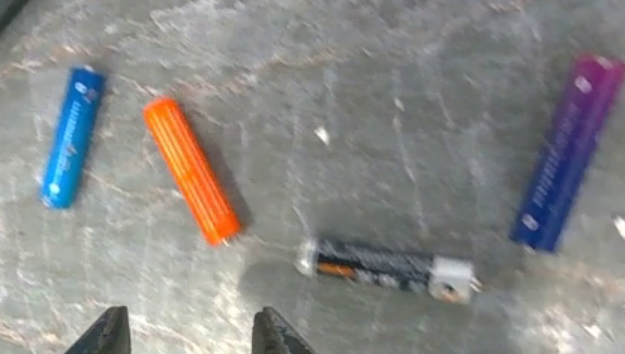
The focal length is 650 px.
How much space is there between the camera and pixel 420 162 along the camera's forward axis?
16.9 centimetres

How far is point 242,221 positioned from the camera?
7.08 inches

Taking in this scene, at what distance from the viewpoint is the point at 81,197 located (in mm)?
193

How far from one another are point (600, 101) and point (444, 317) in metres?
0.059

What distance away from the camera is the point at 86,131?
18.8 centimetres

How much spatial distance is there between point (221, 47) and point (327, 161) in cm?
4.4

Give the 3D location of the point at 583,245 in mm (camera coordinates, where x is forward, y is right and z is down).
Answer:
(160, 61, 16)

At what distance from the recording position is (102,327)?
119 millimetres

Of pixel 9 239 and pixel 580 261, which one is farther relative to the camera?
pixel 9 239

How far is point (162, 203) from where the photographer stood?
0.187 m

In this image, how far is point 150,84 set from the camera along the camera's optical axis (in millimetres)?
188

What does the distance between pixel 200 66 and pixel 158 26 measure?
18 millimetres

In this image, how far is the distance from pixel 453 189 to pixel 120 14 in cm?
10.7

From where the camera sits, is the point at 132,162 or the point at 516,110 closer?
the point at 516,110

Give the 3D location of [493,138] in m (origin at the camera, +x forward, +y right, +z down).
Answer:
(0.165, 0.042, -0.008)

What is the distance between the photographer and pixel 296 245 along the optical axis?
17.6 centimetres

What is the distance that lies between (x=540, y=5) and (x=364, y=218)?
0.063 meters

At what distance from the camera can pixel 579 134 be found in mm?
152

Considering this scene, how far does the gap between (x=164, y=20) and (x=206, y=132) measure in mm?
35

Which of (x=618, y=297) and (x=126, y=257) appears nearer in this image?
(x=618, y=297)

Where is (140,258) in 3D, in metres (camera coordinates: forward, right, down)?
(0.188, -0.052, 0.024)
